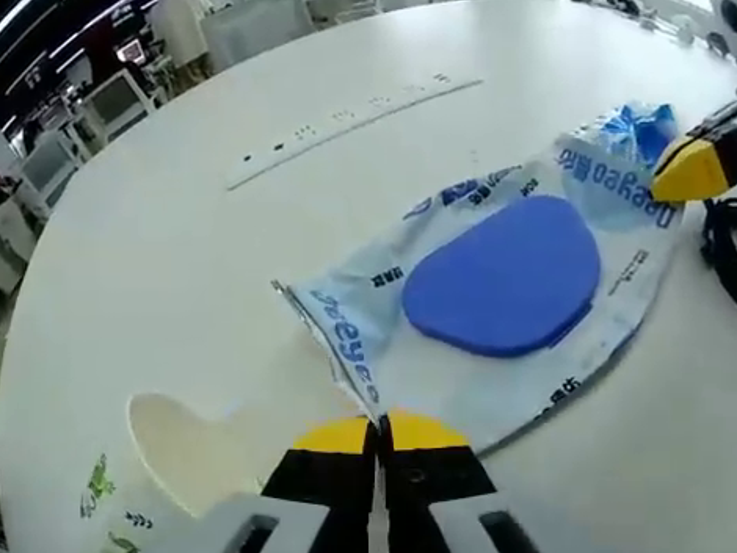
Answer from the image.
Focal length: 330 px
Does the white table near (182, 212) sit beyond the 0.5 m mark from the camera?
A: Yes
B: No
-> B: No
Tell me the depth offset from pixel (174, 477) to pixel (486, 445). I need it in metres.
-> 0.031 m
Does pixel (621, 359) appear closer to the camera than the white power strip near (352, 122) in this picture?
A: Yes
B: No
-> A: Yes
